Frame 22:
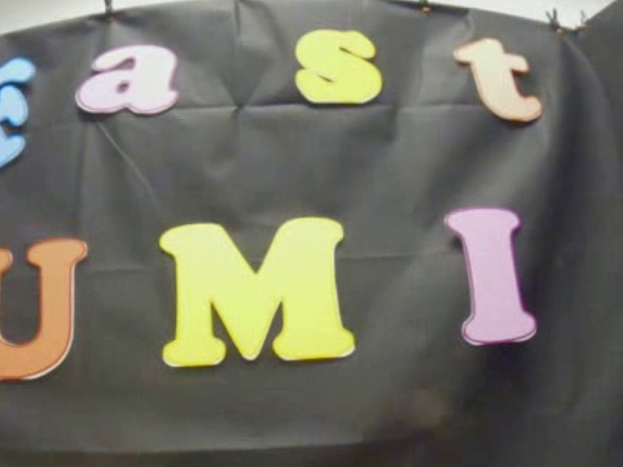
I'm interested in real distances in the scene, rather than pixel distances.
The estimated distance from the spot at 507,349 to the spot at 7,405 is 40.9 in.
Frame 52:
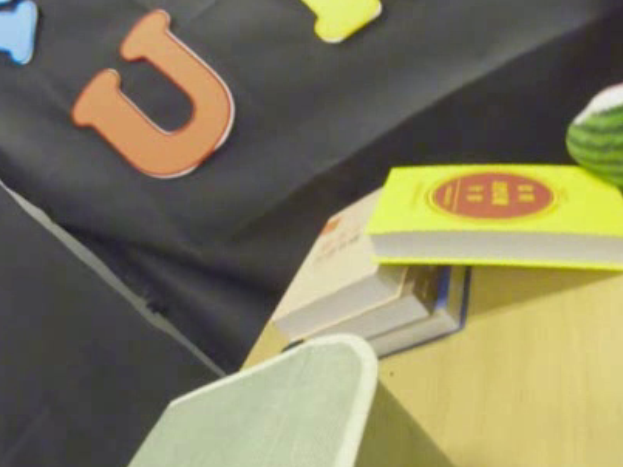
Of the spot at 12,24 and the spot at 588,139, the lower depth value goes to the spot at 588,139.
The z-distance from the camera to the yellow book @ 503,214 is 19.2 in.
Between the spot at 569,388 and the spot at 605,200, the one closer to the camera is the spot at 569,388.
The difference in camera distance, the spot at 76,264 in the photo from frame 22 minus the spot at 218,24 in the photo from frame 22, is -7.6 in.
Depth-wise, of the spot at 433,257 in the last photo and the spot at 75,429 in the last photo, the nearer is the spot at 433,257 in the last photo.
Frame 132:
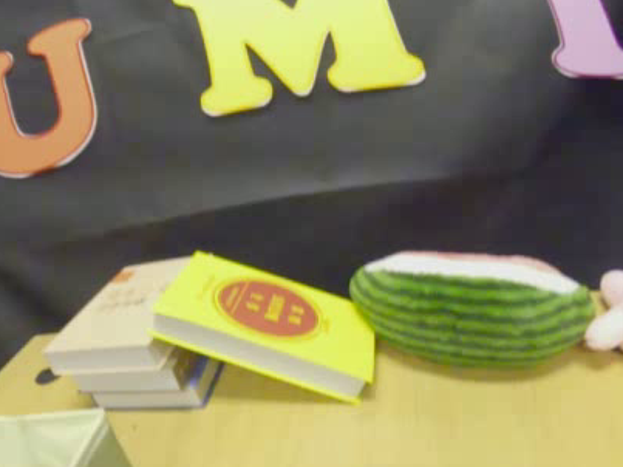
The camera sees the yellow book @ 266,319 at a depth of 23.5 in.
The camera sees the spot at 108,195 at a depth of 34.7 in.
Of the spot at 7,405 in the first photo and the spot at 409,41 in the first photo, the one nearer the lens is the spot at 7,405 in the first photo.
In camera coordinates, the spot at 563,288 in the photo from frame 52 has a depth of 18.9 in.
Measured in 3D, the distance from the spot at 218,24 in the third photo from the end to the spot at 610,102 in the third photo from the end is 38.0 in.
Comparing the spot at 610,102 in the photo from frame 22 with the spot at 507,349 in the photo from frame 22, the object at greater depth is the spot at 610,102 in the photo from frame 22.
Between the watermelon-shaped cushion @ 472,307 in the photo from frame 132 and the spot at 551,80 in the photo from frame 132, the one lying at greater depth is the spot at 551,80 in the photo from frame 132.
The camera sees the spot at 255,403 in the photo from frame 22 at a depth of 34.7 in.
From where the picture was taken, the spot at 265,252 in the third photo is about 34.9 in away.
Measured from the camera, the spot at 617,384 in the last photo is 20.3 in away.
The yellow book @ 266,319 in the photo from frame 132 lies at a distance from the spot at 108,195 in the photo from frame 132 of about 18.5 in.
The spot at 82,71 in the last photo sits 32.1 in from the camera.
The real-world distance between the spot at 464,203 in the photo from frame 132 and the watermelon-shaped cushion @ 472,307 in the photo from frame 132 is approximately 13.4 in.
